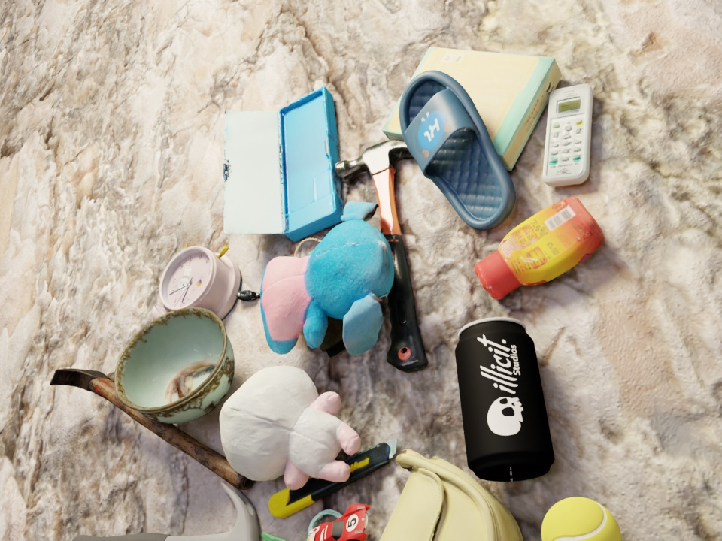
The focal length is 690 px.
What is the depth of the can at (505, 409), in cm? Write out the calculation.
Endpoints: (490, 317), (514, 481)
Physical size: about 16.3 cm
Size in the image = sqrt((514 - 490)^2 + (481 - 317)^2) = 166 px
Distance from the camera = focal length * physical size / size in the image = 690 * 16.3 / 166 = 67.8 cm
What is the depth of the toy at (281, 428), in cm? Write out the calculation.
Endpoints: (220, 436), (359, 436)
Physical size: about 15.9 cm
Size in the image = 359 - 220 = 139 px
Distance from the camera = focal length * physical size / size in the image = 690 * 15.9 / 139 = 78.9 cm
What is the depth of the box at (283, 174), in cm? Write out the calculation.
Endpoints: (299, 99), (298, 240)
Physical size: about 21.0 cm
Size in the image = sqrt((299 - 298)^2 + (240 - 99)^2) = 141 px
Distance from the camera = focal length * physical size / size in the image = 690 * 21.0 / 141 = 102.8 cm
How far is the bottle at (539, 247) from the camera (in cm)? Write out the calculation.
Endpoints: (482, 286), (592, 216)
Physical size: about 14.1 cm
Size in the image = sqrt((592 - 482)^2 + (286 - 216)^2) = 130 px
Distance from the camera = focal length * physical size / size in the image = 690 * 14.1 / 130 = 74.8 cm
